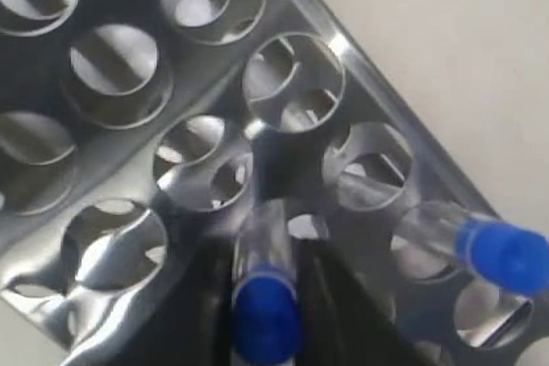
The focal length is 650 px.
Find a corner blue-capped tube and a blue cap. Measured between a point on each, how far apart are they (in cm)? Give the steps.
Corner blue-capped tube: at (506, 254), depth ~ 11.8 cm
Blue cap: at (266, 319), depth ~ 10.0 cm
Offset across the image ~ 4.4 cm
Depth offset = 11.8 - 10.0 = 1.8 cm
Distance = sqrt(offset across the image**2 + depth offset**2) = sqrt(4.4**2 + 1.8**2) = 4.8 cm
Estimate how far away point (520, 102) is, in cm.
25.4
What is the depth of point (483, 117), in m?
0.252
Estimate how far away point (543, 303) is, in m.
0.165
